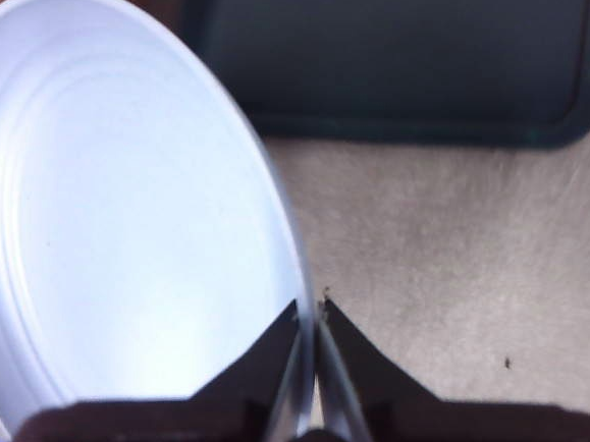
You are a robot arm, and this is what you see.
Find the depth of the plate at pixel (130, 205). (Unit: inches)
Answer:
6.9
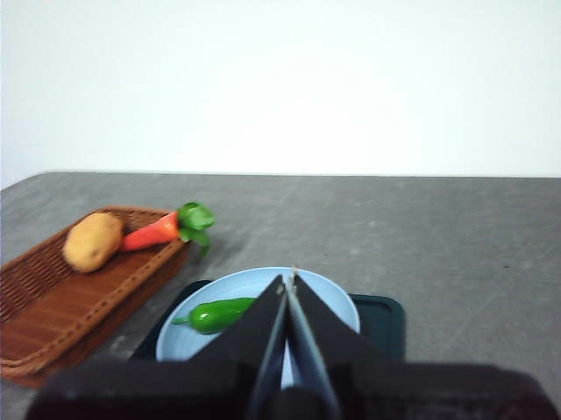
Find the depth of the pepper at pixel (218, 313). (Unit: inches)
Answer:
16.3
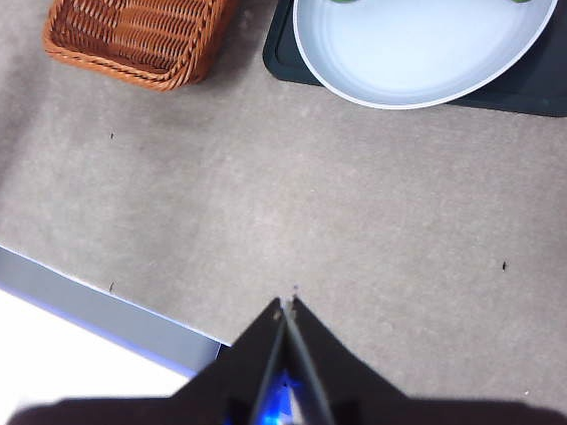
Find the depth of the spot at (350, 156). (Unit: inches)
Answer:
15.0
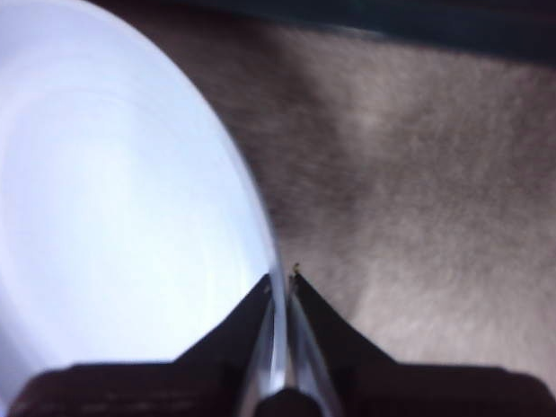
Find the depth of the blue plate at pixel (94, 190). (Unit: inches)
Answer:
6.7
